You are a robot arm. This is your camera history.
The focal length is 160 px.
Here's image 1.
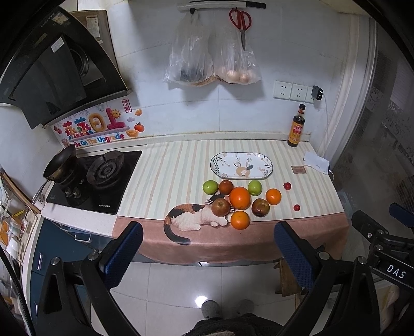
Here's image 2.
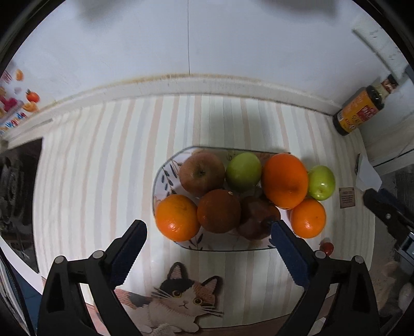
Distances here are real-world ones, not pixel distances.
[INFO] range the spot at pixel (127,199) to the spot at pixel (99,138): 15 cm.
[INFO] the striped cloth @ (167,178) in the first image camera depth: 69 cm.
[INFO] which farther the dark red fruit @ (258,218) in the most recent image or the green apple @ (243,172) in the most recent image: The green apple.
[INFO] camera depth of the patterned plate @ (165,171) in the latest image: 24 cm.
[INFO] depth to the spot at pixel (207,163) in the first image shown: 74 cm.
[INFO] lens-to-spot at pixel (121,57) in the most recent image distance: 20 cm.
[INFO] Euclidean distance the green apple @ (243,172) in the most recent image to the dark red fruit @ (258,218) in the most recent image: 7 cm.
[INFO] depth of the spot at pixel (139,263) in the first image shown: 112 cm.
